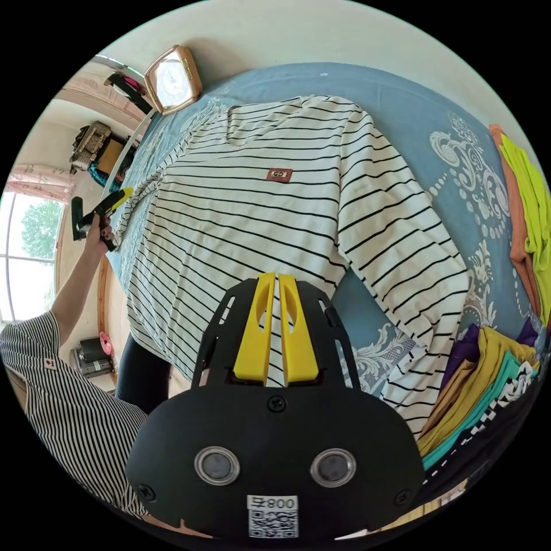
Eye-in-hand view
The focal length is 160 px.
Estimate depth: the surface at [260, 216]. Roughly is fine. approximately 29 cm
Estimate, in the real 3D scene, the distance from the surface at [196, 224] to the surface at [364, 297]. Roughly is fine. approximately 39 cm
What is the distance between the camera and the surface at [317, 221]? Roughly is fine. approximately 25 cm
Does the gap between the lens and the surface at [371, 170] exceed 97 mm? yes
